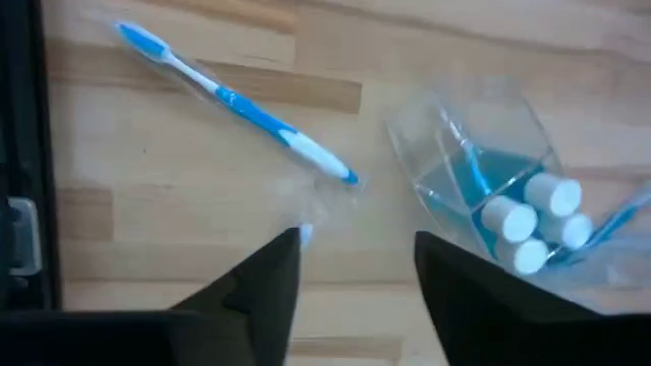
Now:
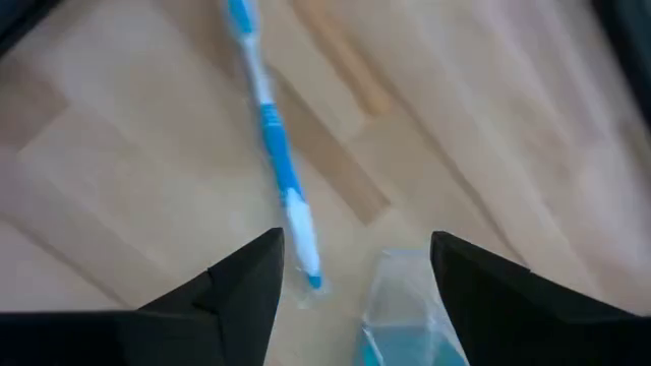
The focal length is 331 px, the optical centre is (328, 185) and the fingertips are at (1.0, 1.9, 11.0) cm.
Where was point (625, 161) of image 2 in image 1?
out of view
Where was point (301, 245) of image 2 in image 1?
[319, 161]
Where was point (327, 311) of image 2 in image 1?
[377, 196]
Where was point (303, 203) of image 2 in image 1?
[298, 134]
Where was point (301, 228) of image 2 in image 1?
[310, 150]
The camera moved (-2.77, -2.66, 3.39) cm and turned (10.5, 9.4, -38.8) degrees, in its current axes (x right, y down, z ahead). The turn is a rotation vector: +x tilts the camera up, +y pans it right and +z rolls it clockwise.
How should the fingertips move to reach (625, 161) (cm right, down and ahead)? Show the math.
Same point in image 1: out of view, so can't triangulate
Estimated depth ≈ 25.2 cm
Right of the camera ≈ 22.9 cm
Down from the camera ≈ -1.9 cm
From the fingertips = (right, down, depth) − fingertips = (22.9, -1.9, 25.2) − (1.0, 1.9, 11.0) = (21.9, -3.8, 14.2) cm
Is that point where the fingertips would close? no
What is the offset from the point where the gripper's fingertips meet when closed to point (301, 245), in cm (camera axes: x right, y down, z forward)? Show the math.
Same point in image 1: (319, 161)
Lens distortion: small
Corrected for the turn = (319, 161) rotated by (-10.5, -9.4, 38.8) degrees = (265, 199)
Parallax in y = 199 − 245 = -46 px
Pixels from centre = 199 − 185 = 14 px
Depth = (focal length × move down − pixels from centre × move ahead) / parallax = (331 × (-2.66) − 14 × 3.39) / (-46) = (-880.46 − 47.46) / (-46) = -927.92 / (-46) = 20.2 cm
Right of the camera = (x − centre x) × depth / focal length = (301 − 328) × 20.2 / 331 = -1.6 cm
Down from the camera = (y − centre y) × depth / focal length = (245 − 185) × 20.2 / 331 = 3.7 cm
From the fingertips = (right, down, depth) − fingertips = (-1.6, 3.7, 20.2) − (1.0, 1.9, 11.0) = (-2.6, 1.8, 9.2) cm
Is that point where the fingertips would close? no
